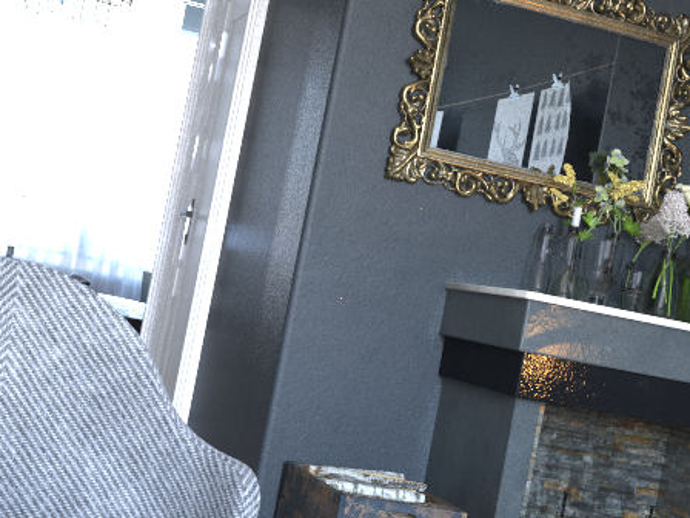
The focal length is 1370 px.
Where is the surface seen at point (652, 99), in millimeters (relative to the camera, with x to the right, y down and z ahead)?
(1044, -542, 4651)

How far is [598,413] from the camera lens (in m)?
4.59

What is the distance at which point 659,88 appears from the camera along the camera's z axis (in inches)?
183

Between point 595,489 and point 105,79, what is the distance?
610 cm

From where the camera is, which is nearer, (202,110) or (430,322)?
(430,322)

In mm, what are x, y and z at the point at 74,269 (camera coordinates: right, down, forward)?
(-1919, 71, 9663)

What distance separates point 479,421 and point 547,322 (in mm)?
423

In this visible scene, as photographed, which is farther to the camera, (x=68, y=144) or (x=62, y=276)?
(x=68, y=144)

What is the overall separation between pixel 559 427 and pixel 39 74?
6.11m

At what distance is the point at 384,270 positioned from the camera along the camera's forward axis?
14.4ft

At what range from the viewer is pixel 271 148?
4.88 m

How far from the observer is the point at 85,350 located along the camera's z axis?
2152 mm

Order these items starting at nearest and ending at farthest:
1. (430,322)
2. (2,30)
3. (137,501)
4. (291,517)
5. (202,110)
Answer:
(137,501)
(291,517)
(430,322)
(202,110)
(2,30)

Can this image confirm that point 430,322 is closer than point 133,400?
No

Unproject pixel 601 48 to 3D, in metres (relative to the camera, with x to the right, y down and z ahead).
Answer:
(0.86, -0.71, 4.59)

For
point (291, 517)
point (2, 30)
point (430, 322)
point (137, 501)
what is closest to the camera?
point (137, 501)

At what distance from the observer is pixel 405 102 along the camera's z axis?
4.36 m

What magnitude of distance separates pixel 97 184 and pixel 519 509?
249 inches

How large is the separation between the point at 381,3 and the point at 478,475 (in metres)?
1.51

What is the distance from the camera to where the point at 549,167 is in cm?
454

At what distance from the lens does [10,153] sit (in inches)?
374

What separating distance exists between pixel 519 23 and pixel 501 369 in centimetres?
120

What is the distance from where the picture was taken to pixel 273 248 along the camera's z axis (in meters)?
4.60
